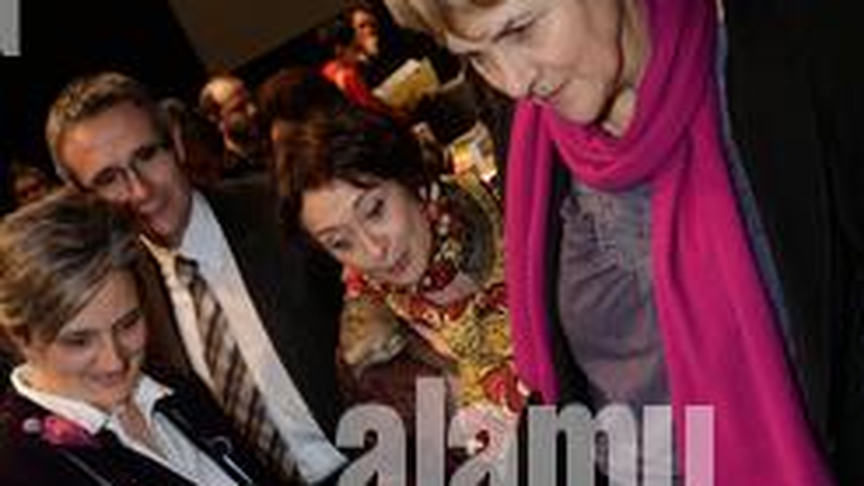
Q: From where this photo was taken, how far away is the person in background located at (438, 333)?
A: Its depth is about 279.0 centimetres.
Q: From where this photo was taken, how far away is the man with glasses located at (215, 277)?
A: Its depth is about 304.7 centimetres.
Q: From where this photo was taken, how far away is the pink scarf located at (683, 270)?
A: Its depth is about 182.9 centimetres.
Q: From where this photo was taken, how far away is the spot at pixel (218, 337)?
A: Its depth is about 300.7 centimetres.
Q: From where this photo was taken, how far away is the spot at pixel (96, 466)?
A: Its depth is about 259.0 centimetres.
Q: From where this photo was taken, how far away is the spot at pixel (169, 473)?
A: Its depth is about 264.1 centimetres.
